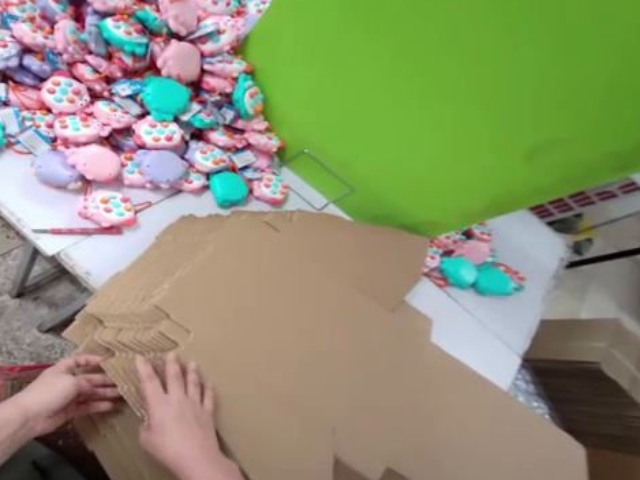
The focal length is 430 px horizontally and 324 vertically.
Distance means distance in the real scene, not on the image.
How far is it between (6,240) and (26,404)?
3.469 feet

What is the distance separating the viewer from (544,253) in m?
1.44

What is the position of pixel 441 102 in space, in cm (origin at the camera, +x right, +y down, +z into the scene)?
(15.5, -26.8, 74.8)

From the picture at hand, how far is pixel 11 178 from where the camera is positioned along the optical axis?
1.797 ft

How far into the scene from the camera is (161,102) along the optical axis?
68.3cm

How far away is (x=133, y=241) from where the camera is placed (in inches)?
24.80

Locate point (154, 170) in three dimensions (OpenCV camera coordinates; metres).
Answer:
(-0.266, -0.158, 0.669)

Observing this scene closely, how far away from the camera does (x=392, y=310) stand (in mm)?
879

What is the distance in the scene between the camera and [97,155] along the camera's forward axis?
24.24 inches

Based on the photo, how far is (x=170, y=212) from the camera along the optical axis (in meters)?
0.71

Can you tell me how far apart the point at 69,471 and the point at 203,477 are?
18.2 centimetres

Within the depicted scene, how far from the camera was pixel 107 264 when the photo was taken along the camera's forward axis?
1.902 feet

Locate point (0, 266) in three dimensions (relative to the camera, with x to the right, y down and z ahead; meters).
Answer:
(-0.946, 0.105, 1.059)

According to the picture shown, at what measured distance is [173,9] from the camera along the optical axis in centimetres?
64.4
